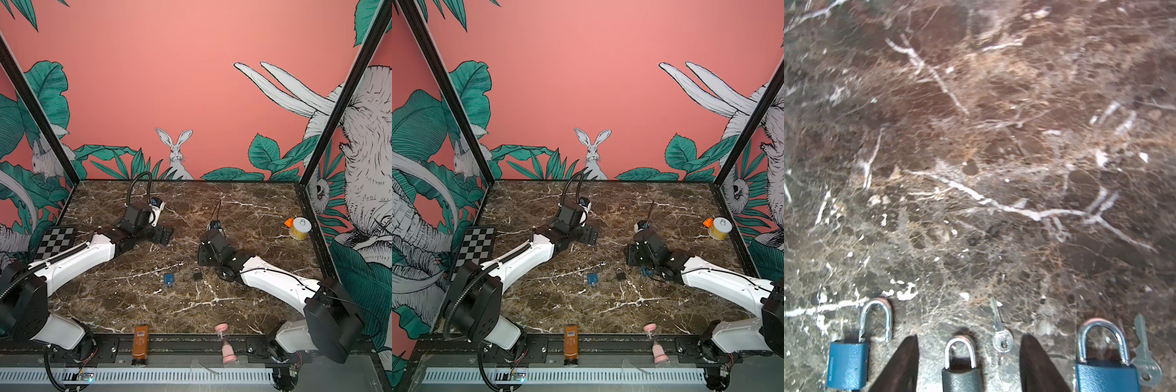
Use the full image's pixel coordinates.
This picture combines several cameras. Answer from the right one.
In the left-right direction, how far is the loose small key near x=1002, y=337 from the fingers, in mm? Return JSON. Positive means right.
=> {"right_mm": 31}
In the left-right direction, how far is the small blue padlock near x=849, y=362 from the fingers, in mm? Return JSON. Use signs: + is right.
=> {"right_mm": -103}
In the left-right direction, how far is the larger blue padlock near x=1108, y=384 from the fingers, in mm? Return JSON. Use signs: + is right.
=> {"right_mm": 94}
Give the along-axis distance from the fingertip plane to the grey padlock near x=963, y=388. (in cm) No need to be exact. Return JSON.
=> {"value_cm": 4}
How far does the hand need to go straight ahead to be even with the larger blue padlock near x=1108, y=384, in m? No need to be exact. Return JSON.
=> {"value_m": 0.03}
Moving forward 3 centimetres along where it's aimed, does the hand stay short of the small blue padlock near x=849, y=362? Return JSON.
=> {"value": true}
